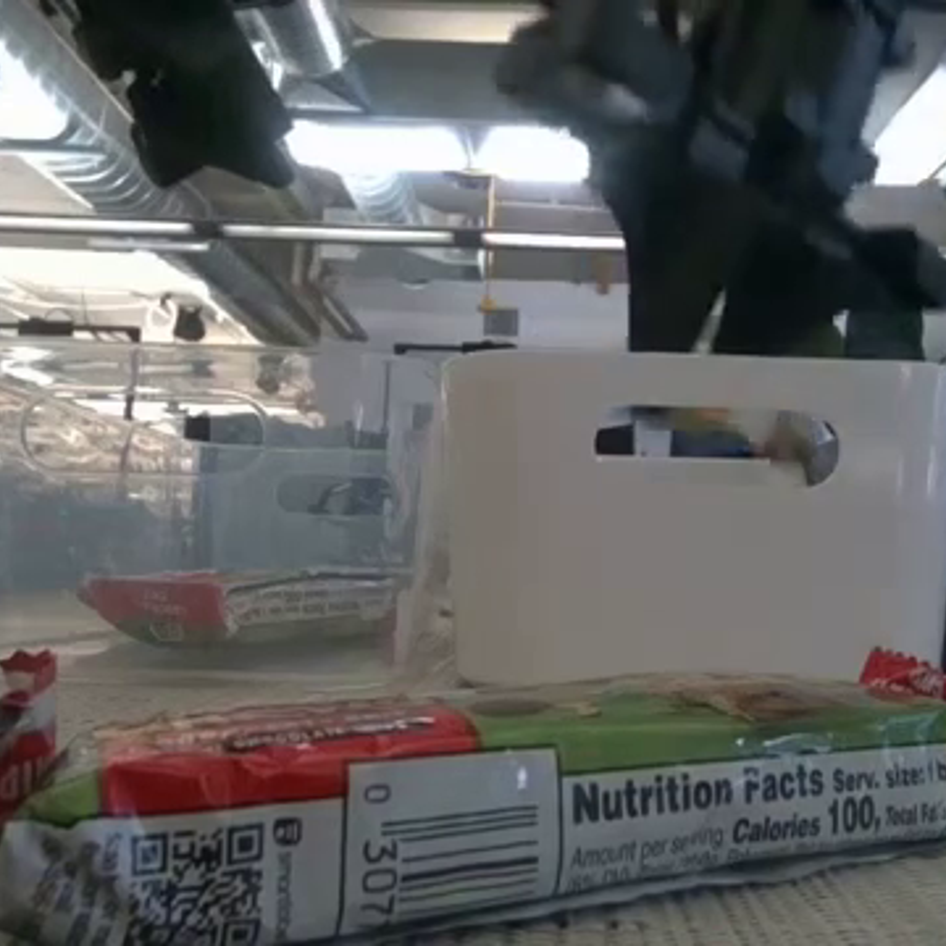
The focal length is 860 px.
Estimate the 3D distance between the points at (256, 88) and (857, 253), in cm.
25.3
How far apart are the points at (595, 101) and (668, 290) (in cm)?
6.0
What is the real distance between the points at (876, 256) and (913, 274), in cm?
2.8
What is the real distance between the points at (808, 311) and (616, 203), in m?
0.073
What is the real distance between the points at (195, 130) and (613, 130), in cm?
20.3
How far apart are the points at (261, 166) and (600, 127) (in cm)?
16.7
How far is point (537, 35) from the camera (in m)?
0.240
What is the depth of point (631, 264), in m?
0.284
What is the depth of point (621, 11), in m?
0.217
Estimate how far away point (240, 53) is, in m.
0.356
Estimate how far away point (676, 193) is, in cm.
26.3
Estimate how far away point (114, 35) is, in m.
0.346
